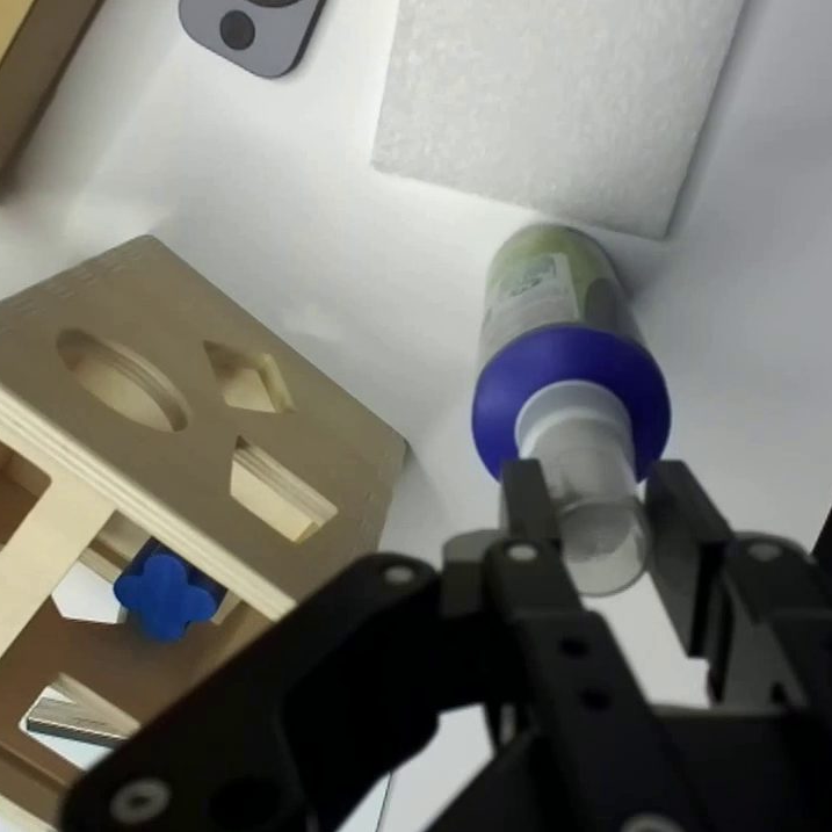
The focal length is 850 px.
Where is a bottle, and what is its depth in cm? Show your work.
Position in the image: (571, 407)
Edges: (474, 398), (670, 421)
Apparent size = √((670 - 474)² + (421 - 398)²) = 197 px
Actual size ≈ 4.9 cm
Depth = focal length × actual size / apparent size = 850 × 4.9 / 197 = 21.1 cm
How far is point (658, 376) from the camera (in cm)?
20.9
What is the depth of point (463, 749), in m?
0.45
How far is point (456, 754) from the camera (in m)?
0.45
